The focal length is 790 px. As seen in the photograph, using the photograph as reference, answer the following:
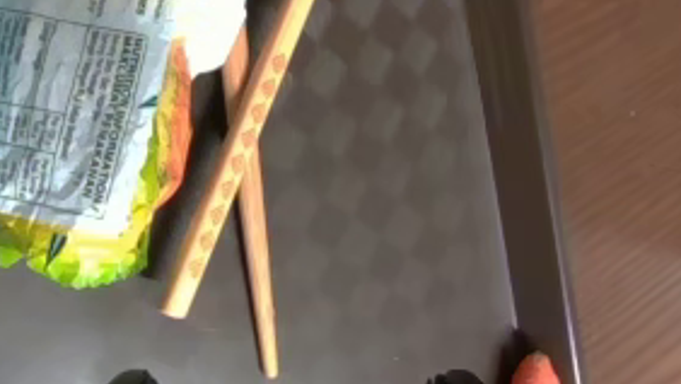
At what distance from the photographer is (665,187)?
0.321 meters

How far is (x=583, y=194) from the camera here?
0.977 ft

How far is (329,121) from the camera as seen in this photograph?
0.235 m

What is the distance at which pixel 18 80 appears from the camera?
150 mm

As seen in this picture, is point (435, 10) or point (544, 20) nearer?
point (435, 10)

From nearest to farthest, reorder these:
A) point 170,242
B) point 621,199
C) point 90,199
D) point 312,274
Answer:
point 90,199 → point 170,242 → point 312,274 → point 621,199

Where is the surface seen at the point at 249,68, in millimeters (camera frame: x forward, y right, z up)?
(215, -25, 34)

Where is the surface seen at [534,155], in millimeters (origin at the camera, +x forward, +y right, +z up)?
(271, 66, 13)

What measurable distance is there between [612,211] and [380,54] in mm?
122

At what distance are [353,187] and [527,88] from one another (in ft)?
0.233

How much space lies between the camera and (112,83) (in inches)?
5.91

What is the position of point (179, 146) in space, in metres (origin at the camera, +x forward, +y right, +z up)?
(0.182, -0.038, 0.011)

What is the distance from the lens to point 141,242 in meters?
0.173

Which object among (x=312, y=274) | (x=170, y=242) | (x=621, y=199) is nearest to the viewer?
(x=170, y=242)

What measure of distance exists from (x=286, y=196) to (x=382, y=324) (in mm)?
54

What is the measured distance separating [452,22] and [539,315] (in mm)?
106

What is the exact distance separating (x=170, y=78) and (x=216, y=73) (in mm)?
52

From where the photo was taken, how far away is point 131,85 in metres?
0.150

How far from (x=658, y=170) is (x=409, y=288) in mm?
128

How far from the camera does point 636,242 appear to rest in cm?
31.6

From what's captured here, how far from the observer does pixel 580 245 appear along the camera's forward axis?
300 mm

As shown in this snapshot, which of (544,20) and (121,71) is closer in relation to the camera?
(121,71)
